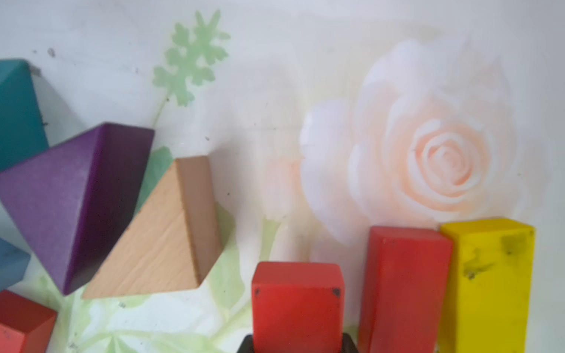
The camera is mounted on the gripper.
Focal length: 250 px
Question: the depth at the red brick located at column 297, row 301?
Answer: 8 centimeters

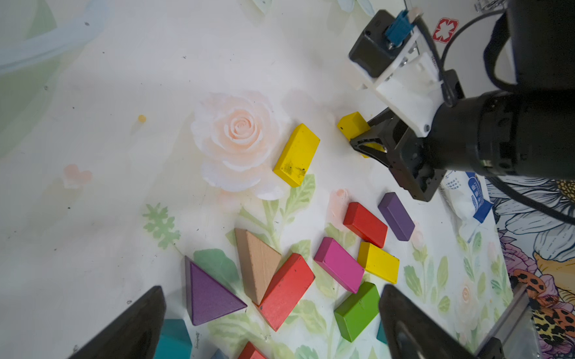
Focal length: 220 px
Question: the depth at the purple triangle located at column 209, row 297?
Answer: 16 centimeters

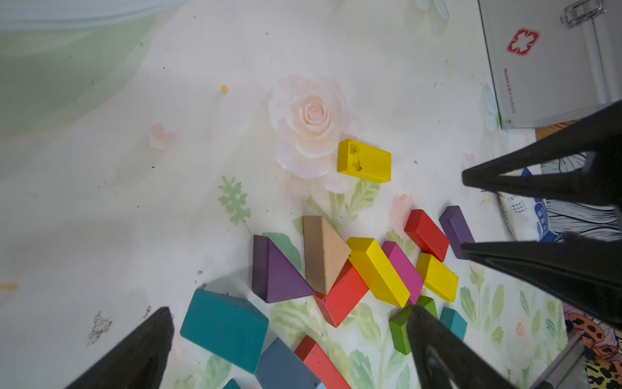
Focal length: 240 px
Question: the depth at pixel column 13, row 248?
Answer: 12 centimeters

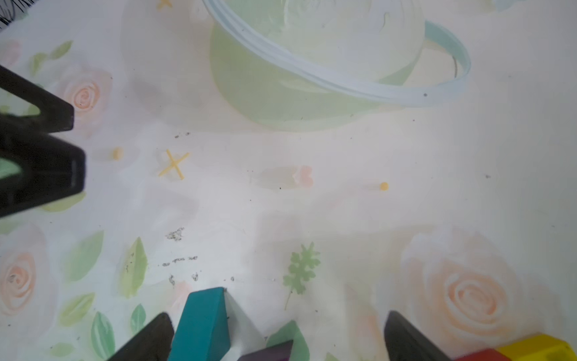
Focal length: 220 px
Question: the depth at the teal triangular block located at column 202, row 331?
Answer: 14 centimeters

